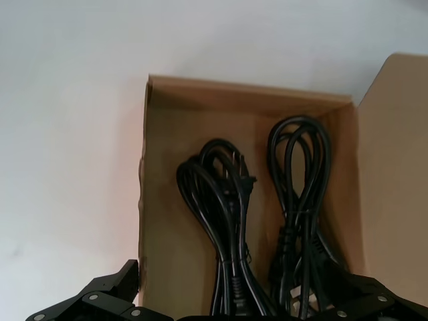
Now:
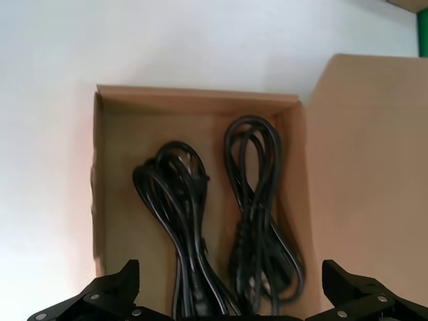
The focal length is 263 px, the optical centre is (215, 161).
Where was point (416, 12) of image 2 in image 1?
out of view
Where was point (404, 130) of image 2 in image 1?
out of view
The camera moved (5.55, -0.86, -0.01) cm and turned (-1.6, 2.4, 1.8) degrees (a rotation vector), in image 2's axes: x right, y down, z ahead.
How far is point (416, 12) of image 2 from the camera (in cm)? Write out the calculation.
In image 1: out of view, so can't triangulate
Estimated depth ≈ 39.1 cm
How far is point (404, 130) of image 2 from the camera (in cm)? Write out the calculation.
In image 1: out of view, so can't triangulate
Estimated depth ≈ 25.5 cm
